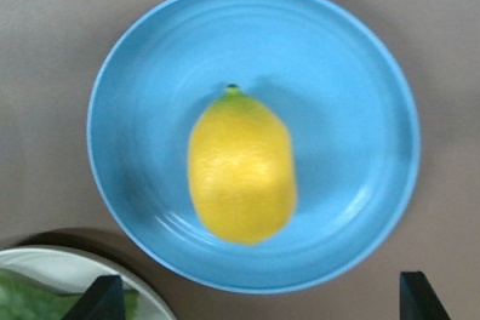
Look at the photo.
In an unmirrored copy of the camera image, which side of the lemon would the wrinkled green lettuce leaf appear on: right or left? left
Taking x as the pixel column, increasing rightward, which object would argmax over x return: the wrinkled green lettuce leaf or the lemon? the lemon
Going from the top of the image toward the bottom, which do you get to later: the wrinkled green lettuce leaf or the lemon? the wrinkled green lettuce leaf
